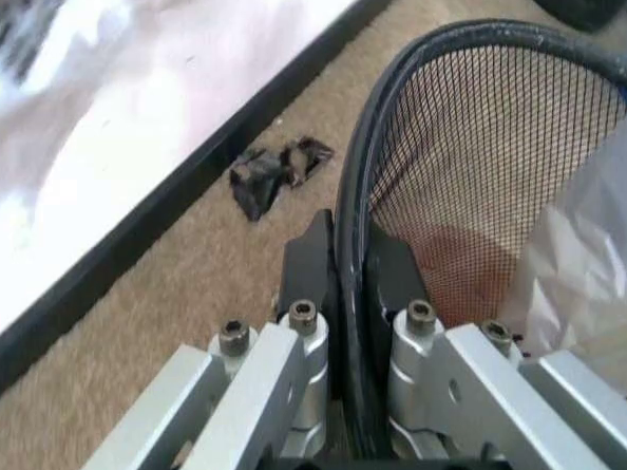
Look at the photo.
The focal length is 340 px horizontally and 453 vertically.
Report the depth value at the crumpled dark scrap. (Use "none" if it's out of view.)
0.39 m.
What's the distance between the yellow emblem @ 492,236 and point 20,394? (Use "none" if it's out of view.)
none
